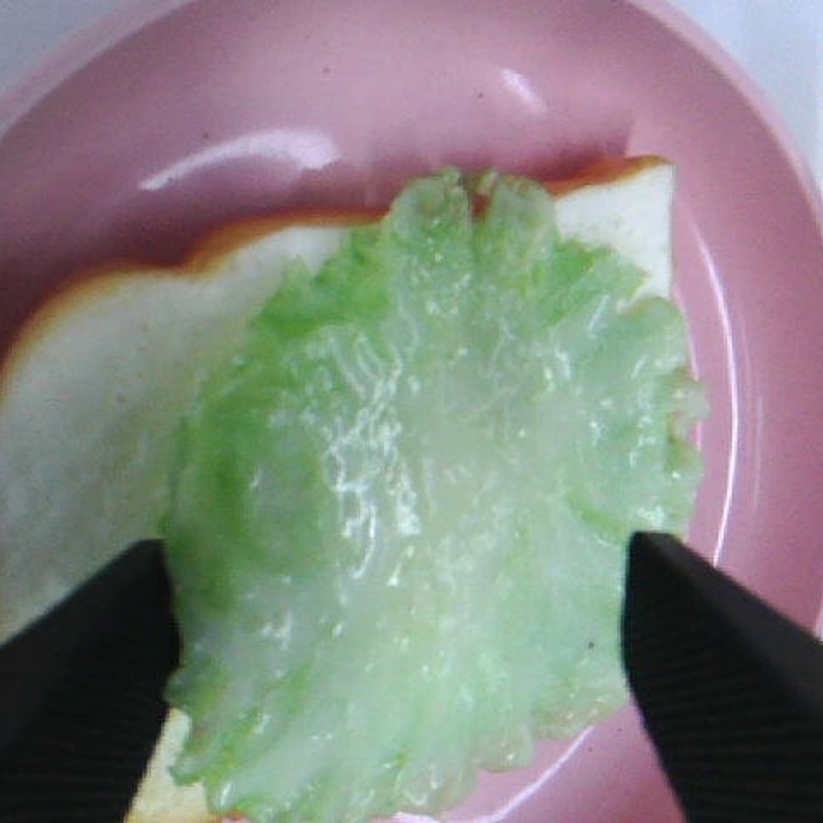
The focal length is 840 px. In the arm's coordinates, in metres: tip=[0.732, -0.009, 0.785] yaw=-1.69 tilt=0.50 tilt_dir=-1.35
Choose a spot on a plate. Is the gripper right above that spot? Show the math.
Plate: at (191, 115)
Where the gripper would land: (340, 544)
Error right in the picture ≈ -0.018 m
Error up in the picture ≈ 0.067 m
Picture right, in the arm's axes = (cos(yaw), sin(yaw)) = (cos(-1.69), sin(-1.69)) = (-0.119, -0.993)
Picture up, in the arm's axes = (-sin(yaw), cos(yaw)) = (0.993, -0.119)
Move = error right · picture right + error up · picture up = -0.018 · (-0.119, -0.993) + 0.067 · (0.993, -0.119) = (0.069, 0.010) m
New position = tip + move = (0.732, -0.009) + (0.069, 0.010) = (0.801, 0.001) m
Length of the move = √(0.069² + 0.010²) = 0.070 m
Lined up (within 0.02 m)? 0.070 ≥ 0.02, so no
